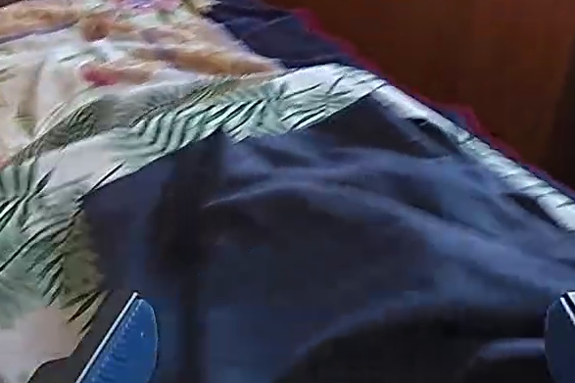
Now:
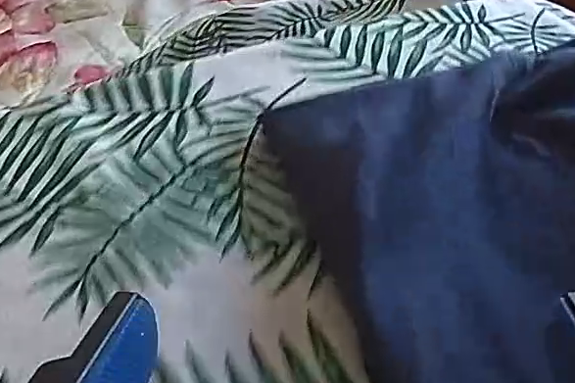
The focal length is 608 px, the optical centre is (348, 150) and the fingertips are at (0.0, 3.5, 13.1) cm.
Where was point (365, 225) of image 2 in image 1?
[139, 280]
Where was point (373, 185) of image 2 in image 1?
[140, 251]
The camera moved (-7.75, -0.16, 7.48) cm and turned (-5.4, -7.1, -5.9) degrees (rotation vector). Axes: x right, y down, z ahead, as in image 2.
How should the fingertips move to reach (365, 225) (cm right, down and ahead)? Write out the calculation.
Match in image 1: (139, 280)
Lens distortion: too large to triangulate
Estimated depth ~ 22.4 cm
Right of the camera = (x - centre x) * depth / focal length = (365 - 348) * 22.4 / 608 = 0.6 cm
Down from the camera = (y - centre y) * depth / focal length = (225 - 150) * 22.4 / 608 = 2.8 cm
Offset = (right, down, depth) - fingertips = (0.6, 2.8, 22.4) - (0.0, 3.5, 13.1) = (0.6, -0.7, 9.3) cm
Would closing now pinch that exact spot? no
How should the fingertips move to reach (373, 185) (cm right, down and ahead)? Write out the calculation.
Match in image 1: (140, 251)
Lens distortion: too large to triangulate
Estimated depth ~ 23.8 cm
Right of the camera = (x - centre x) * depth / focal length = (373 - 348) * 23.8 / 608 = 1.0 cm
Down from the camera = (y - centre y) * depth / focal length = (185 - 150) * 23.8 / 608 = 1.4 cm
Offset = (right, down, depth) - fingertips = (1.0, 1.4, 23.8) - (0.0, 3.5, 13.1) = (1.0, -2.1, 10.7) cm
Would closing now pinch that exact spot? no
